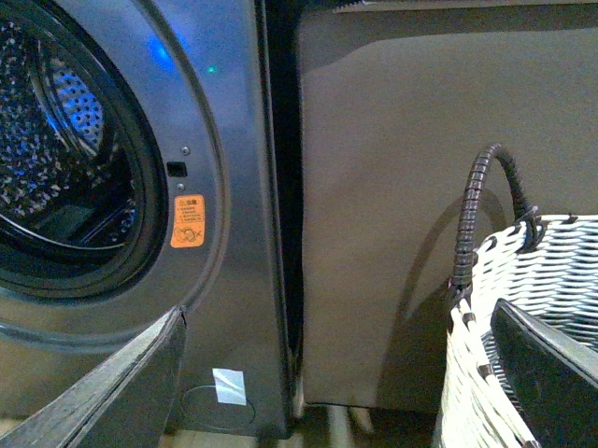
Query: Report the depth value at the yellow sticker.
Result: approx. 38.4 cm
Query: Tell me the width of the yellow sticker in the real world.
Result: approx. 3.3 cm
